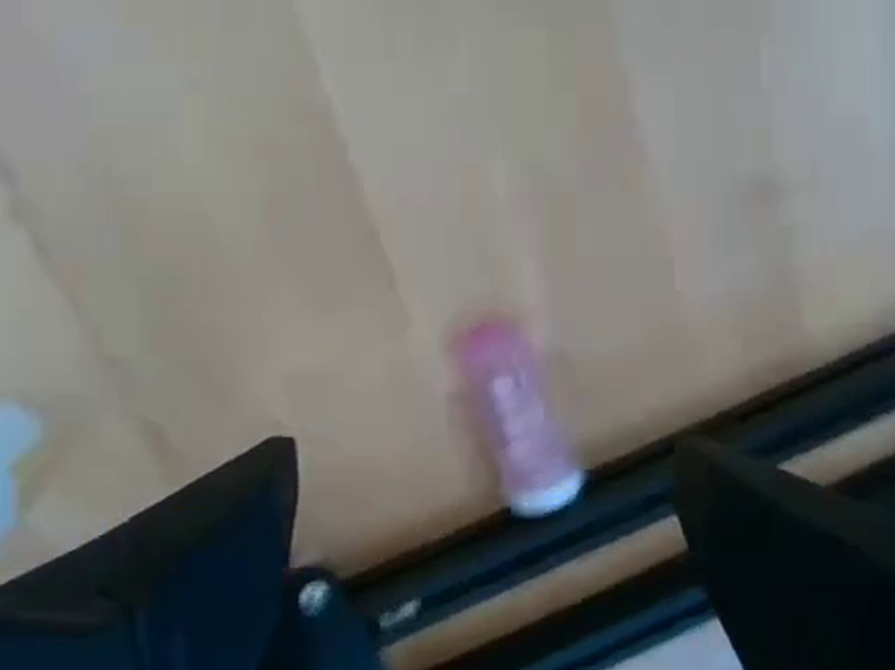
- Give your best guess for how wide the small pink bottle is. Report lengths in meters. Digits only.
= 0.023
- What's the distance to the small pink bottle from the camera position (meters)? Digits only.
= 0.229
